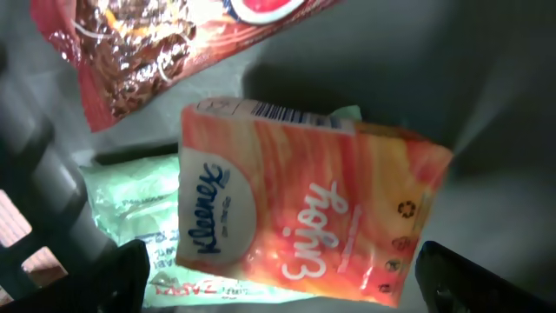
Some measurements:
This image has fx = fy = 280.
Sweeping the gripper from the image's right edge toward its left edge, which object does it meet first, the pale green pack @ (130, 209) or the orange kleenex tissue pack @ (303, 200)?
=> The orange kleenex tissue pack
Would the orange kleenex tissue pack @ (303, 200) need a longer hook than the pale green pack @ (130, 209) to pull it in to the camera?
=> No
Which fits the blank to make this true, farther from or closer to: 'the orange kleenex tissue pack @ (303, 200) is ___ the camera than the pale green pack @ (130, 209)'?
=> Closer to
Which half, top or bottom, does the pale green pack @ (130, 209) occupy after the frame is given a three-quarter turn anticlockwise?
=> Top
